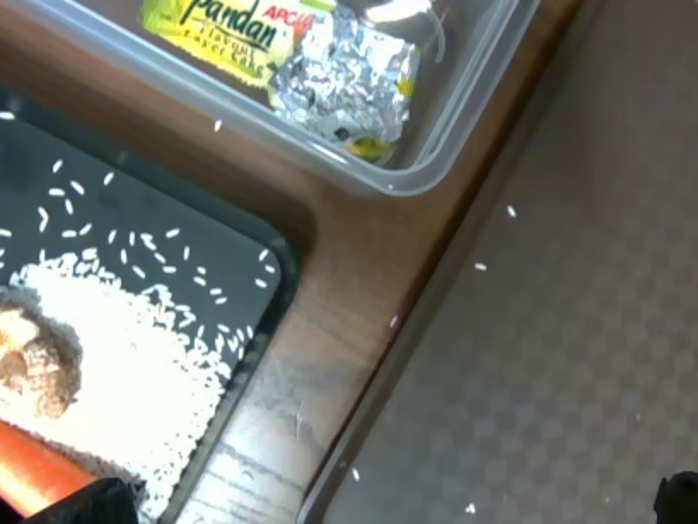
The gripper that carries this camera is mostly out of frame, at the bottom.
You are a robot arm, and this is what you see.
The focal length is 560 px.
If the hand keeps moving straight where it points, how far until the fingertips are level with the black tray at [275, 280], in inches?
About 7.6 inches, forward only.
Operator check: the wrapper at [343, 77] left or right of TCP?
Easy: left.
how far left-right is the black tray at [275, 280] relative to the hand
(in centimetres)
6.4 centimetres left, more or less.
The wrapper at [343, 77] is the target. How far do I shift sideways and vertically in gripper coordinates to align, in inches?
It's 1.1 inches left and 2.1 inches up.
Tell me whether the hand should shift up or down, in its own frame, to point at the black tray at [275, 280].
Move the gripper down.
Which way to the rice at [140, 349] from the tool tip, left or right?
Left!
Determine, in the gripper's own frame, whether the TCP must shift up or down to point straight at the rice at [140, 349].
Move down.
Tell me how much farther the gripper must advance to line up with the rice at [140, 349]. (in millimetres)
Around 169 millimetres to go.
